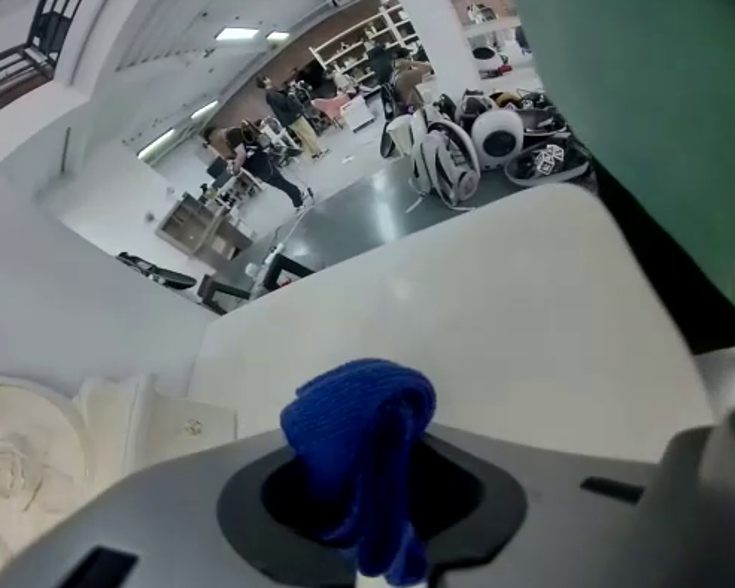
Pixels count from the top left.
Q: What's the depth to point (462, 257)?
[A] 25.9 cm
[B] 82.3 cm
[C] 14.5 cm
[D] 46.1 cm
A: C
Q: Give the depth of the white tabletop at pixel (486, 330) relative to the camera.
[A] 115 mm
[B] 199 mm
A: A
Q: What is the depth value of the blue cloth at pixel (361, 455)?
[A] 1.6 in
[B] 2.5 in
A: B
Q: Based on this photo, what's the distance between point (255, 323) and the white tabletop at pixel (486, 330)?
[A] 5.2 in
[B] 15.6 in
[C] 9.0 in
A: C
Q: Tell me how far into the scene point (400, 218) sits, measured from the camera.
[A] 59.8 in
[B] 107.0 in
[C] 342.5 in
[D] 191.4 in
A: A
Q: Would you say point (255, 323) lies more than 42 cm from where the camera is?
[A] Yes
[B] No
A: B
